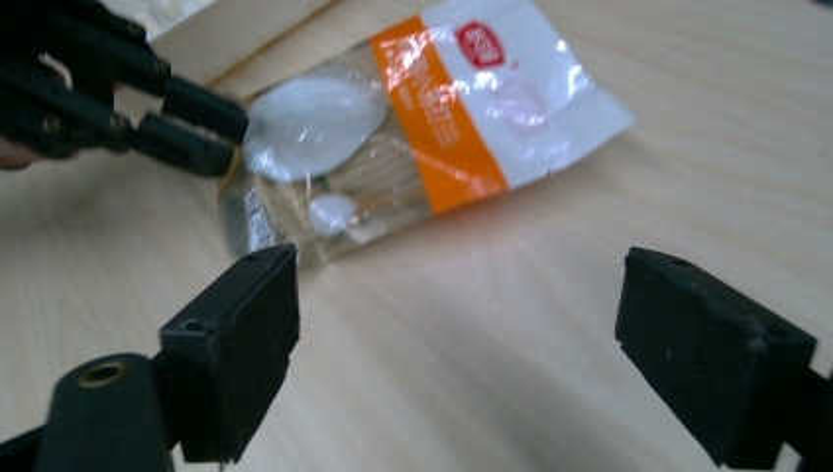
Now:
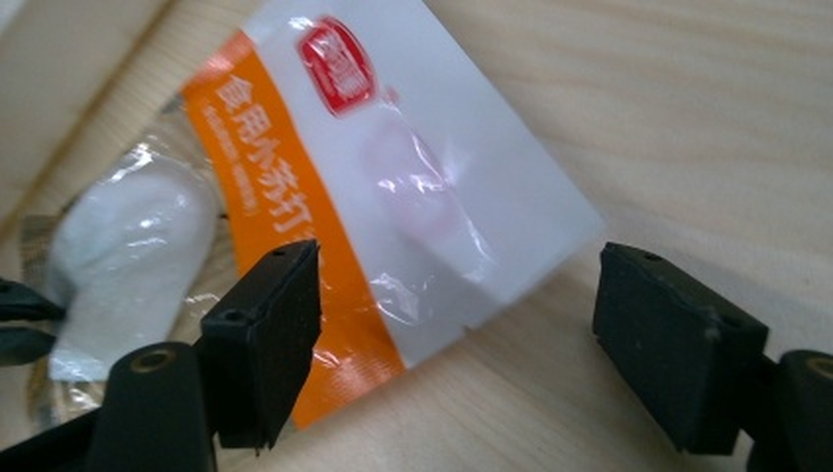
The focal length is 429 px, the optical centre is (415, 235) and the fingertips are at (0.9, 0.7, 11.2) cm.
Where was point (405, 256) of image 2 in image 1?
[514, 141]
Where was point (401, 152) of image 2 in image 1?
[517, 92]
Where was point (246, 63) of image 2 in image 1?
[417, 34]
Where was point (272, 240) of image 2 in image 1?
[423, 126]
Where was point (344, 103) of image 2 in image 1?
[481, 64]
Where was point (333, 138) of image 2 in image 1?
[472, 81]
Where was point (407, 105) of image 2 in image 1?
[524, 70]
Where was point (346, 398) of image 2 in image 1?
[472, 197]
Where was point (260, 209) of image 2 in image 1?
[416, 110]
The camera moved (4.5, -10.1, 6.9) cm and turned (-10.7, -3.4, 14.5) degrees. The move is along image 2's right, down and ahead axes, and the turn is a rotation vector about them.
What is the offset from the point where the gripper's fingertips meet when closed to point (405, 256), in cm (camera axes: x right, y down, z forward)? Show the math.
Same point in image 1: (514, 141)
Lens distortion: small
With the camera's turn undone = (514, 141) rotated by (10.7, 3.4, -14.5) degrees = (509, 23)
Shift in y = 23 - 256 = -233 px
Pixels from centre = 23 - 235 = -212 px
Depth = (focal length * move down - pixels from centre * move ahead) / shift = (429 * (-10.1) - (-212) * 6.9) / (-233) = (-4332.9 - (-1462.8)) / (-233) = -2870.1 / (-233) = 12.3 cm
Right of the camera = (x - centre x) * depth / focal length = (405 - 415) * 12.3 / 429 = -0.3 cm
Down from the camera = (y - centre y) * depth / focal length = (256 - 235) * 12.3 / 429 = 0.6 cm
Offset = (right, down, depth) - fingertips = (-0.3, 0.6, 12.3) - (0.9, 0.7, 11.2) = (-1.2, -0.1, 1.1) cm
Is that point where the fingertips would close? maybe
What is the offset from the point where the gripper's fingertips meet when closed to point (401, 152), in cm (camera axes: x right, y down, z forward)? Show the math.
Same point in image 1: (517, 92)
Lens distortion: small
With the camera's turn undone = (517, 92) rotated by (10.7, 3.4, -14.5) degrees = (501, -34)
Shift in y = -34 - 152 = -186 px
Pixels from centre = -34 - 235 = -269 px
Depth = (focal length * move down - pixels from centre * move ahead) / shift = (429 * (-10.1) - (-269) * 6.9) / (-186) = (-4332.9 - (-1856.1)) / (-186) = -2476.8 / (-186) = 13.3 cm
Right of the camera = (x - centre x) * depth / focal length = (401 - 415) * 13.3 / 429 = -0.4 cm
Down from the camera = (y - centre y) * depth / focal length = (152 - 235) * 13.3 / 429 = -2.6 cm
Offset = (right, down, depth) - fingertips = (-0.4, -2.6, 13.3) - (0.9, 0.7, 11.2) = (-1.3, -3.3, 2.1) cm
Is that point where the fingertips would close? no
